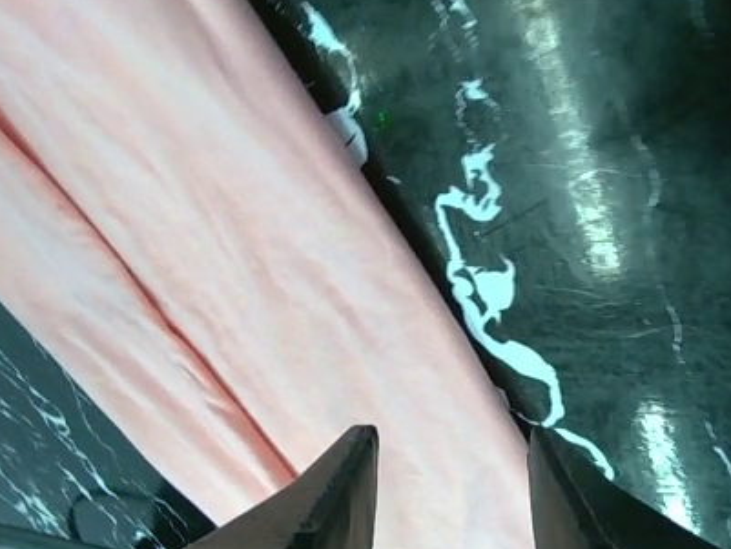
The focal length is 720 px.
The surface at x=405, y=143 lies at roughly 20 cm from the camera.
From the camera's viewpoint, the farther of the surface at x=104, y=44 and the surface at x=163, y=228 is the surface at x=163, y=228.
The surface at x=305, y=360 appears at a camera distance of 28 cm.
